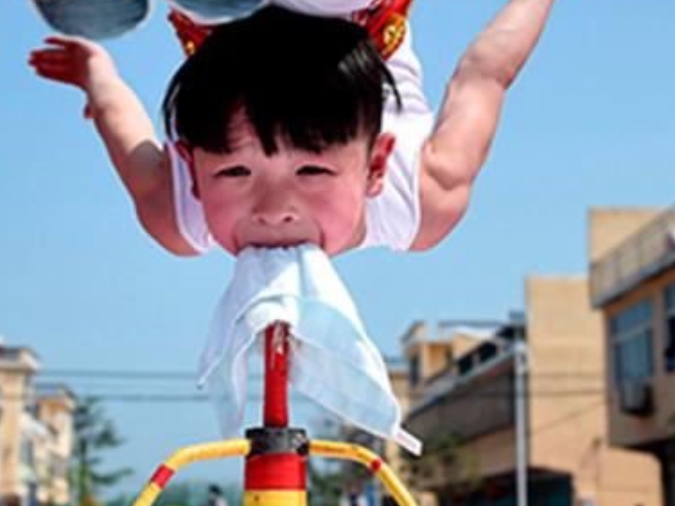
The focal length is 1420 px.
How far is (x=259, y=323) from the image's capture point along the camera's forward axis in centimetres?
319

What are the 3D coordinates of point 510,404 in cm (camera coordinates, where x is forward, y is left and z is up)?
(3594, -429, -375)

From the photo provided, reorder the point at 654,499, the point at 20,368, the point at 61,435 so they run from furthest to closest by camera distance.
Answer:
1. the point at 61,435
2. the point at 20,368
3. the point at 654,499

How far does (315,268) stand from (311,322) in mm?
140

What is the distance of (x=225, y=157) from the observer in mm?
3346

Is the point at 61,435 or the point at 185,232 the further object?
the point at 61,435

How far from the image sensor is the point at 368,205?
3.55 m

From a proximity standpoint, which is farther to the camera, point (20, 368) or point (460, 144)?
point (20, 368)

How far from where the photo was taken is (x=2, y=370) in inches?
2295

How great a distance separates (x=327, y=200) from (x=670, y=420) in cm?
2143

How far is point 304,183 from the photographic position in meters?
3.34

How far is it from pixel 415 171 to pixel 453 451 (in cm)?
3840

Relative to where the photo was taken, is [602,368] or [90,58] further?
[602,368]

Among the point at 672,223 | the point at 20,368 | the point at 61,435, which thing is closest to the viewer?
the point at 672,223

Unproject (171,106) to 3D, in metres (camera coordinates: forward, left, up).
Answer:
(3.45, 0.41, 0.36)

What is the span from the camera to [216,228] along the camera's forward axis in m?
3.43

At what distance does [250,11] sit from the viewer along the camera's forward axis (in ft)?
9.54

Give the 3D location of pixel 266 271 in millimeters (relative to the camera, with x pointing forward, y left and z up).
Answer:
(3294, 164, -43)

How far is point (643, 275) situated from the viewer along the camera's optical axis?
25.6m

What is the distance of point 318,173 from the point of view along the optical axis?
3341 millimetres

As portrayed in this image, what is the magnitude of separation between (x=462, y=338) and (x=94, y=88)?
145ft

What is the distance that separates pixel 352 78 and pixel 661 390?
73.4 feet

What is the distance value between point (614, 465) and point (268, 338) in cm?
3154
